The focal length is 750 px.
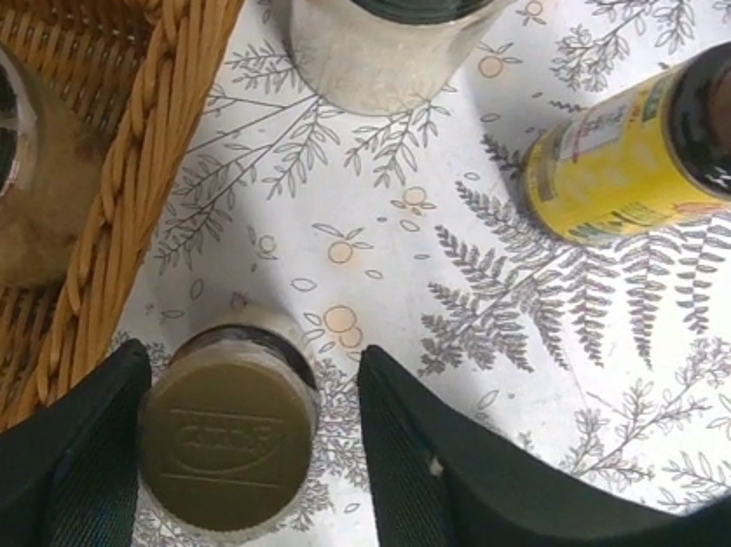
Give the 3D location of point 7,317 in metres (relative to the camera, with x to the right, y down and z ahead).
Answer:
(-0.125, 0.016, 0.249)

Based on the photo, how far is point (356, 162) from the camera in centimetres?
27.6

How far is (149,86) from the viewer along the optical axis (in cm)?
20.7

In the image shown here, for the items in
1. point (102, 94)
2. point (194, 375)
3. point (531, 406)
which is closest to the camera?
point (194, 375)

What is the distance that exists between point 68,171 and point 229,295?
8.5cm

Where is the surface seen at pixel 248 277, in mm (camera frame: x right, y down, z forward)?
(-43, 1, 270)

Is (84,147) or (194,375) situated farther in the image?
(84,147)

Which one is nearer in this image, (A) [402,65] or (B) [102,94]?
(A) [402,65]

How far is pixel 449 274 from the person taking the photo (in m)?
0.279

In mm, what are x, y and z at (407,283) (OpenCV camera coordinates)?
(14, 3, 277)

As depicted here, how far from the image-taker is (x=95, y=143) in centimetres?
23.2

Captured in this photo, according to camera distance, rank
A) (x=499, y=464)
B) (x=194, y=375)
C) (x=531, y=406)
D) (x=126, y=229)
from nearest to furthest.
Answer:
1. (x=499, y=464)
2. (x=194, y=375)
3. (x=126, y=229)
4. (x=531, y=406)

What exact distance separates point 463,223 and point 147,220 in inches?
4.71

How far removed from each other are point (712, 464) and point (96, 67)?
265 mm

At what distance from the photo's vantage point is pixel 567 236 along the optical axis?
262 millimetres

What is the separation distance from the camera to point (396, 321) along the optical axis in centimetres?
27.6

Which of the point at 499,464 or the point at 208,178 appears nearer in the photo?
the point at 499,464

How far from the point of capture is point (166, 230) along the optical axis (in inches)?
10.50

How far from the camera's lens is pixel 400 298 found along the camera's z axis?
0.276 metres

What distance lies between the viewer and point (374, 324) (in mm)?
275

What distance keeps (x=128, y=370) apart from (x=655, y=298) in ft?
0.717

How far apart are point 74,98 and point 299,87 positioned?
8.2 cm

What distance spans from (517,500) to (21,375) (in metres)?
0.218
